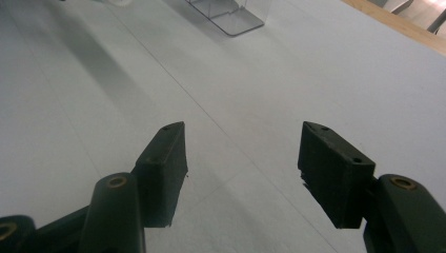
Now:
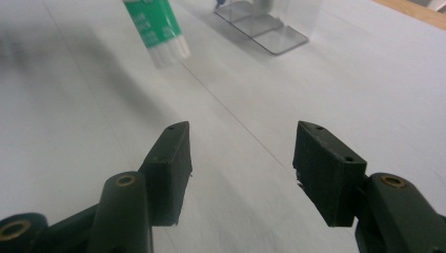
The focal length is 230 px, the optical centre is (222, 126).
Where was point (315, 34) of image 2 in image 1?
[269, 18]
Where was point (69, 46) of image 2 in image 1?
[12, 16]
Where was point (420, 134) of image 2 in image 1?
[353, 112]
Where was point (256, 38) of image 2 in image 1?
[213, 19]
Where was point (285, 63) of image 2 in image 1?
[241, 45]
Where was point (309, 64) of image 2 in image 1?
[263, 47]
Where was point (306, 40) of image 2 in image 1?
[262, 24]
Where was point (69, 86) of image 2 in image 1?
[12, 58]
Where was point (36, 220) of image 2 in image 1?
on the gripper
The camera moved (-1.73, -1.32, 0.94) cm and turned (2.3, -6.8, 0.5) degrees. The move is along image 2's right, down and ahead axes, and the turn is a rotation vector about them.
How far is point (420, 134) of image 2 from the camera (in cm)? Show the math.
In image 1: (353, 112)
Lens distortion: small
With the camera's turn undone = (353, 112) rotated by (-2.3, 6.8, -0.5) degrees = (392, 119)
Parallax in x = 392 − 420 = -28 px
Pixels from centre = 392 − 222 = 170 px
Depth = (focal length × move right − pixels from centre × move ahead) / parallax = (230 × (-1.73) − 170 × 0.94) / (-28) = (-397.9 − 159.8) / (-28) = -557.7 / (-28) = 19.9 cm
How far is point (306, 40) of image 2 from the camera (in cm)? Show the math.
In image 1: (262, 24)
Lens distortion: small
With the camera's turn undone = (262, 24) rotated by (-2.3, 6.8, -0.5) degrees = (289, 32)
Parallax in x = 289 − 306 = -17 px
Pixels from centre = 289 − 222 = 67 px
Depth = (focal length × move right − pixels from centre × move ahead) / parallax = (230 × (-1.73) − 67 × 0.94) / (-17) = (-397.9 − 62.98) / (-17) = -460.88 / (-17) = 27.1 cm
